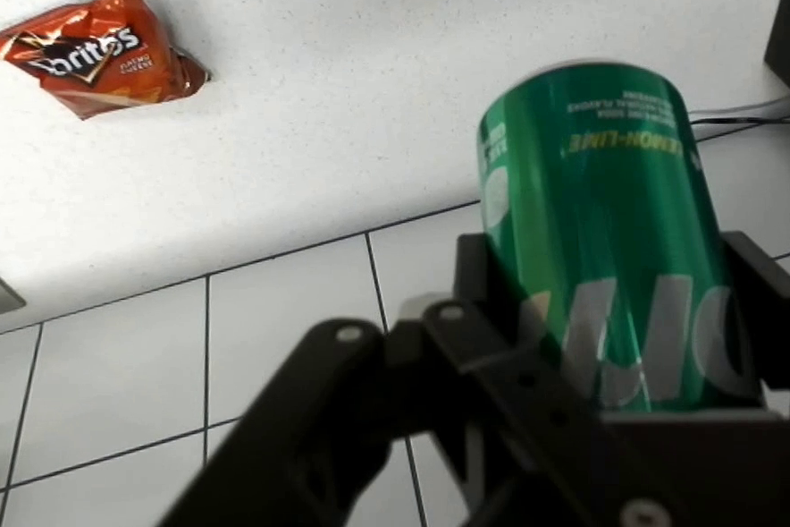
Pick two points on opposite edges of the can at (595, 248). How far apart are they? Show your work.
Actual size: about 4.8 cm
Opposite edges: (506, 273), (714, 216)
Size in pixels = sqrt((714 - 506)^2 + (273 - 216)^2) = 216 px
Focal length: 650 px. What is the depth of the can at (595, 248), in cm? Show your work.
Distance from the camera = focal length * actual size / size in pixels = 650 * 4.8 / 216 = 14.4 cm
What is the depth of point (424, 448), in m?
0.651
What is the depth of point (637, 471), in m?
0.075
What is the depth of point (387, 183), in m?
0.785
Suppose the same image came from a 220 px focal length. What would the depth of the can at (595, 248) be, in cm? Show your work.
Distance from the camera = focal length * actual size / size in pixels = 220 * 4.8 / 216 = 4.9 cm
